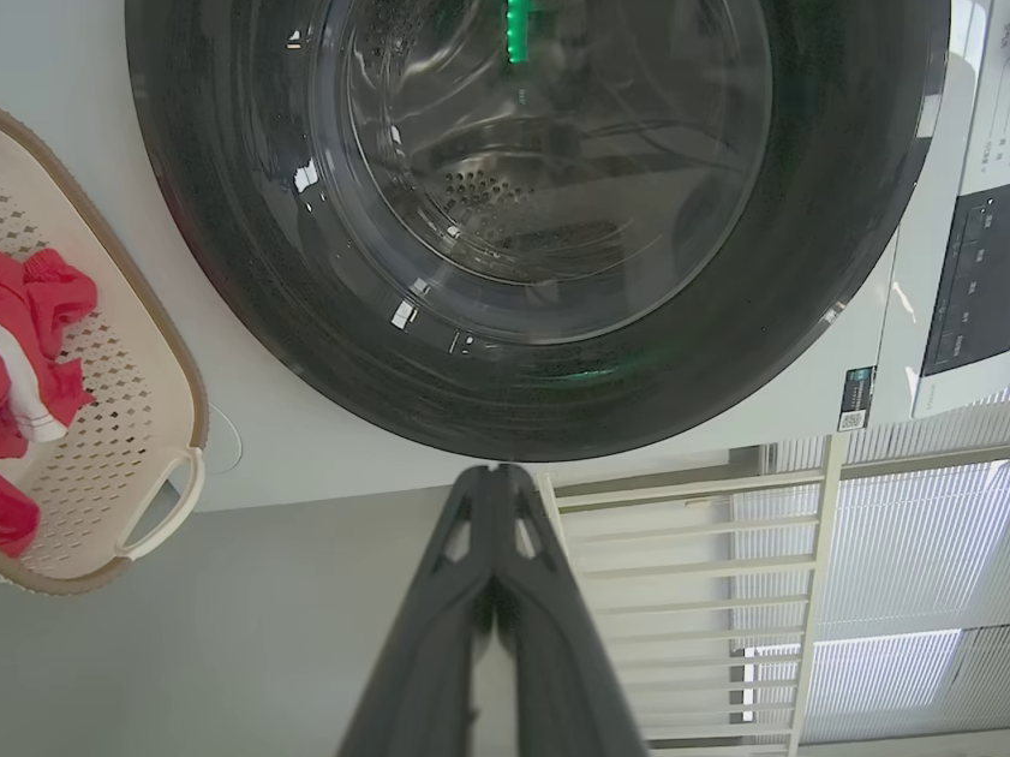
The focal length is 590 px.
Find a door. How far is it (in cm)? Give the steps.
Location: (246, 260)
Opposite edges: (171, 210), (902, 210)
Apparent size = 902 - 171 = 731 px
True size ≈ 47.3 cm
Distance from the camera = focal length * true size / apparent size = 590 * 47.3 / 731 = 38.2 cm
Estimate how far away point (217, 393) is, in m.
0.531
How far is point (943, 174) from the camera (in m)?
0.387
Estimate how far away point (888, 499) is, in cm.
192.1
